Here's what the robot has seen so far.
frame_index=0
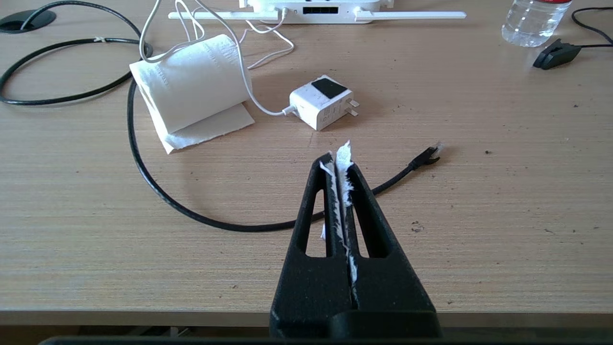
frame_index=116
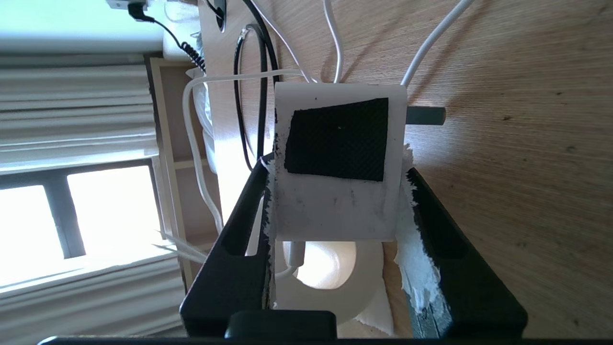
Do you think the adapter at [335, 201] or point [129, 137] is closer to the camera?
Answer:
the adapter at [335, 201]
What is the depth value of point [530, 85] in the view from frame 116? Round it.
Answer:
4 inches
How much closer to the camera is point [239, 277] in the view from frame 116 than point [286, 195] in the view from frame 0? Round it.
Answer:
8 inches
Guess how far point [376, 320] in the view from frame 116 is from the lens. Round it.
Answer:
8 inches
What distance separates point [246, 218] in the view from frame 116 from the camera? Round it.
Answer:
4 inches
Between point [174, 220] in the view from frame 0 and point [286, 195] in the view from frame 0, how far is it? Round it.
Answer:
4 inches
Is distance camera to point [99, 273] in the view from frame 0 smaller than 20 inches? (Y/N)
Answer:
Y
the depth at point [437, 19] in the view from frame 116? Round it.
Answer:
5 inches
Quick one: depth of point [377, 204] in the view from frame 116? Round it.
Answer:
4 inches
